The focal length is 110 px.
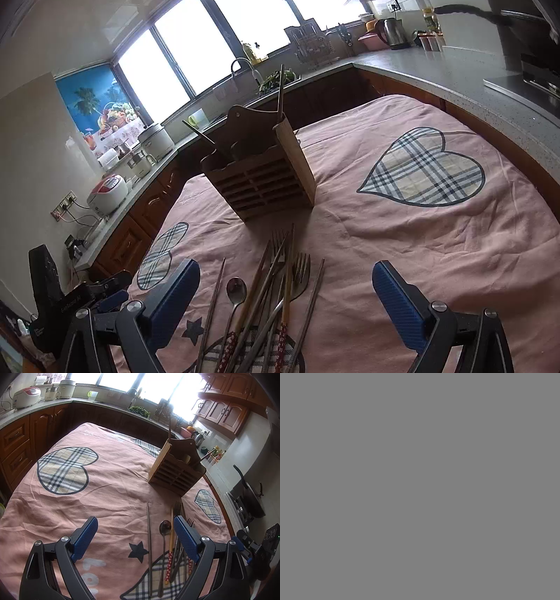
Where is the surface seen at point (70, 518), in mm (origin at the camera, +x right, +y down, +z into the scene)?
(-116, 56, 165)

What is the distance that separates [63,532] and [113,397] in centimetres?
187.9

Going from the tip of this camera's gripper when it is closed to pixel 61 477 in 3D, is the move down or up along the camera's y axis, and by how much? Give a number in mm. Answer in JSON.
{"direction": "up", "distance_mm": 58}

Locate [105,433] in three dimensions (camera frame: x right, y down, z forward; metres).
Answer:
(-0.142, -0.265, 0.470)

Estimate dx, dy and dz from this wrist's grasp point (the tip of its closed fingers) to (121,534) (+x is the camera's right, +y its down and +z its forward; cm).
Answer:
(-2.6, 5.3, 5.8)

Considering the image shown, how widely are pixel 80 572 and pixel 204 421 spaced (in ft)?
6.990

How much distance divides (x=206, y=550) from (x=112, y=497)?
0.212 metres

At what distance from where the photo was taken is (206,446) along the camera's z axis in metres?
1.263

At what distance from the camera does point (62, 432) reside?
1.045 m

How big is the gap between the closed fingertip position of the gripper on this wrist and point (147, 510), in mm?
132

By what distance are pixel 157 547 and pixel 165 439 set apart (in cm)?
136.7

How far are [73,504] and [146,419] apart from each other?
1.328m

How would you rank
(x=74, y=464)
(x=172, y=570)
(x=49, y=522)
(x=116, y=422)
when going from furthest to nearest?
(x=116, y=422), (x=74, y=464), (x=172, y=570), (x=49, y=522)

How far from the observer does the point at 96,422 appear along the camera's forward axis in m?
1.108

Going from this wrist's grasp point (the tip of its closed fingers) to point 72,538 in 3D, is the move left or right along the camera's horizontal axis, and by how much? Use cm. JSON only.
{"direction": "left", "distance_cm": 4.9}

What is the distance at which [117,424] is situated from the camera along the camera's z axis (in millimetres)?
1152

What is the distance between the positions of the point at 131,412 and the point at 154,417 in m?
0.512

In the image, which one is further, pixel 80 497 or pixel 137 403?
pixel 137 403

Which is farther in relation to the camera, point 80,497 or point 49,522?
point 80,497

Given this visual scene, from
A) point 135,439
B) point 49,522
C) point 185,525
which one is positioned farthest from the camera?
point 135,439

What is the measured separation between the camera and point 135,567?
154 millimetres

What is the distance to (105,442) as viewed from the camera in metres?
0.402

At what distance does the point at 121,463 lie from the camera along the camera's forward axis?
345mm

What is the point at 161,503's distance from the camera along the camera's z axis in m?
0.297

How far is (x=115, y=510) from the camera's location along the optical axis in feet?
0.721

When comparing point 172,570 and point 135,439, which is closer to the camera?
point 172,570

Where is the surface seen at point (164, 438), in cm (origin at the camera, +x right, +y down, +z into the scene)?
(38.4, -64.7, 126.8)
